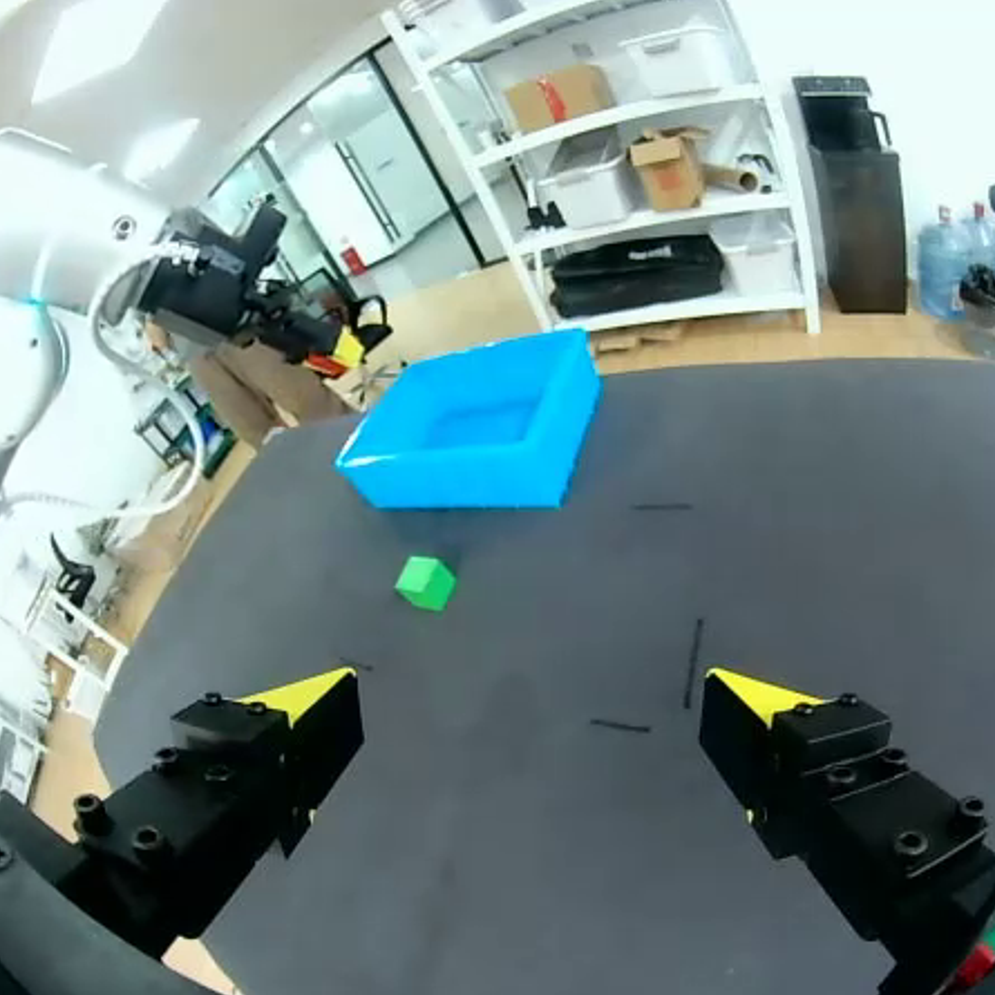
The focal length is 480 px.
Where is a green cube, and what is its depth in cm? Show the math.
Position in the image: (425, 582)
Edge pixels: (404, 570), (452, 594)
Span in pixels = √((452 - 404)² + (594 - 570)²) = 54 px
Physical span ≈ 4.2 cm
Distance from the camera = focal length · physical span / span in pixels = 480 · 4.2 / 54 = 37.3 cm
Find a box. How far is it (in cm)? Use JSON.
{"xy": [446, 472], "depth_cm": 38.5}
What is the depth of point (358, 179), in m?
2.970
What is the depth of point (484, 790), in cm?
25.3
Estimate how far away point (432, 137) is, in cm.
265.2
